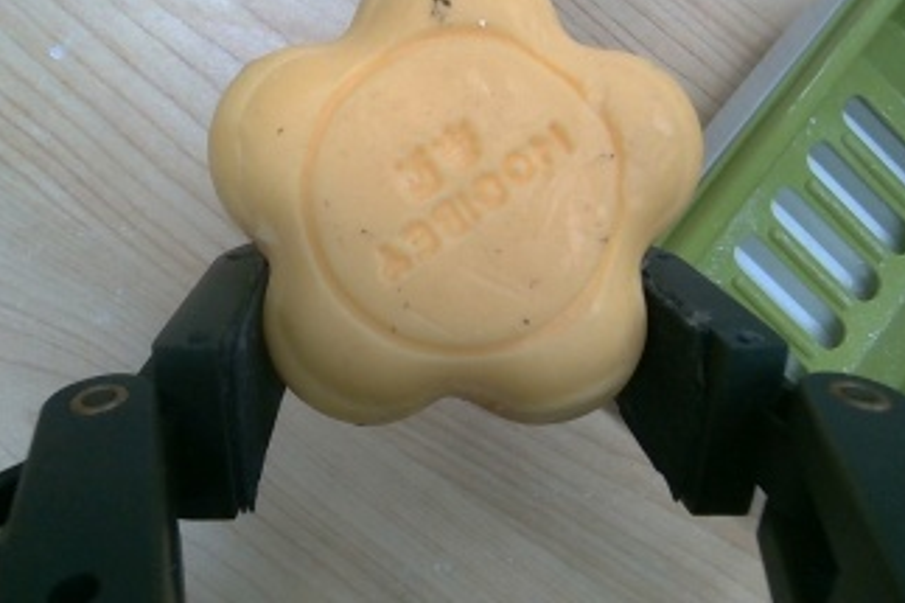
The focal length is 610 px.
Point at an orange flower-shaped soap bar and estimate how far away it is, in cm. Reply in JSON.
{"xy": [452, 189], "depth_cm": 7.2}
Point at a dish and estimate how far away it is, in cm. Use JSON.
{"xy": [867, 211], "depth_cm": 17.2}
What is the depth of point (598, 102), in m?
0.07
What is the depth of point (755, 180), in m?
0.14
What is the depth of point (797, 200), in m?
0.17
